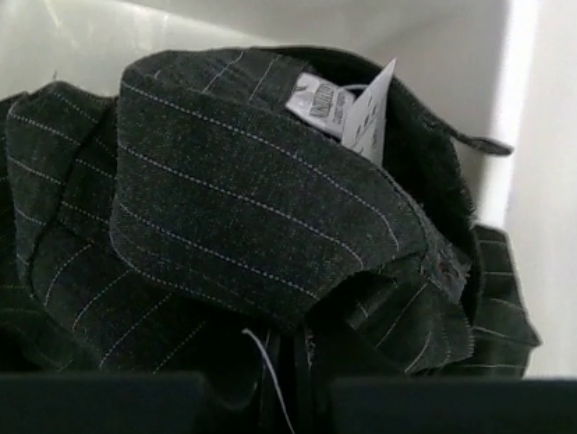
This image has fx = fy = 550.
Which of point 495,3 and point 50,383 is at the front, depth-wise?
point 50,383
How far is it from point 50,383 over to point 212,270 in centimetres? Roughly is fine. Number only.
7
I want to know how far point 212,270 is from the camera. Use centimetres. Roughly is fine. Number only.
11
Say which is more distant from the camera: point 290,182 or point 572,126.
point 572,126
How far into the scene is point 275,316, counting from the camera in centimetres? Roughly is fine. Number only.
10
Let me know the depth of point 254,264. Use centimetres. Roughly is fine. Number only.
11
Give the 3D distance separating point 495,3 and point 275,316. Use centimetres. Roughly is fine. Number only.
18
